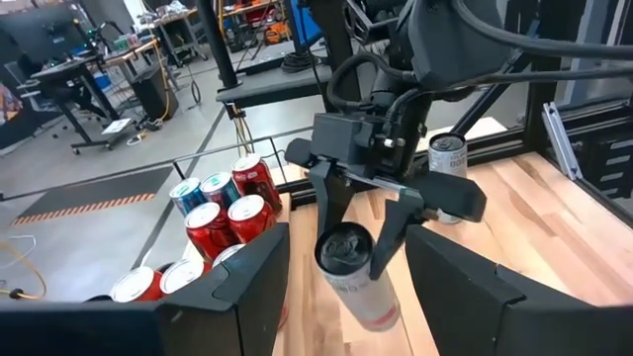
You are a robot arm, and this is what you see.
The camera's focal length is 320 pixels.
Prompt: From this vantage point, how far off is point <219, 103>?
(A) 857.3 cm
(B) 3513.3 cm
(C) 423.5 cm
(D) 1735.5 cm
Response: C

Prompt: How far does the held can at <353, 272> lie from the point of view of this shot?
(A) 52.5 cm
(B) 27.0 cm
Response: B

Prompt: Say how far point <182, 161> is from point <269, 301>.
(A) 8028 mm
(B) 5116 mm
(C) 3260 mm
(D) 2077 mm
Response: C

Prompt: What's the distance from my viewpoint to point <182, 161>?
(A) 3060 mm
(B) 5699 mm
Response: A

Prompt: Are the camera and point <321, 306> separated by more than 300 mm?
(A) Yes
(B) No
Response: A

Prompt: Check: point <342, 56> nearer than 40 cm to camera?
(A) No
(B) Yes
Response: A

